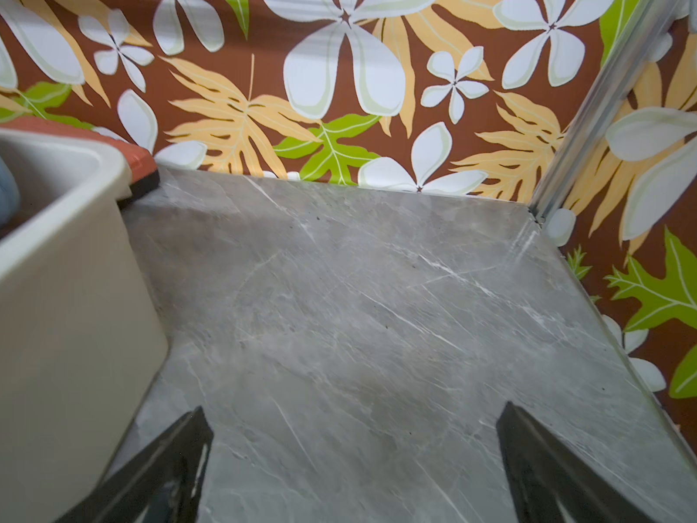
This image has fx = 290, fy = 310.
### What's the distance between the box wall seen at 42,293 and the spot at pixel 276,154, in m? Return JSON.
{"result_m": 0.427}

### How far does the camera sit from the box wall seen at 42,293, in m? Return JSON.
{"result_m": 0.146}

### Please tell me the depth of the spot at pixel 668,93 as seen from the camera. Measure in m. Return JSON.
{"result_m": 0.354}

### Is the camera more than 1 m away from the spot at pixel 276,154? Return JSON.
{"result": false}

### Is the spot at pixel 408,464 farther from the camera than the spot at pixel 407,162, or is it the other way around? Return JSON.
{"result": "spot at pixel 407,162"}

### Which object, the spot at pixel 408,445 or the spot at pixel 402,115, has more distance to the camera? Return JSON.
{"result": "spot at pixel 402,115"}

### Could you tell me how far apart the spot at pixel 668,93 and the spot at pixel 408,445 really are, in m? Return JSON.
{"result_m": 0.481}

